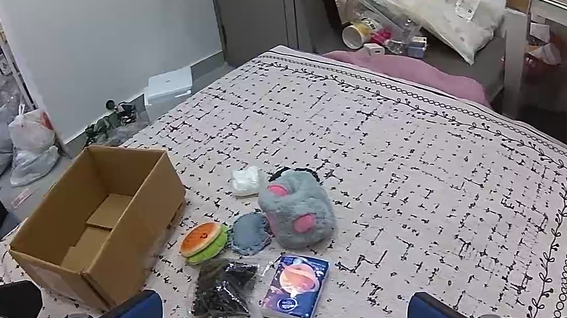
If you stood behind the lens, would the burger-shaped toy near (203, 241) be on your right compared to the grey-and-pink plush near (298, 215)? No
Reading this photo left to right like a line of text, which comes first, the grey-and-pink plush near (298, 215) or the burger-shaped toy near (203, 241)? The burger-shaped toy
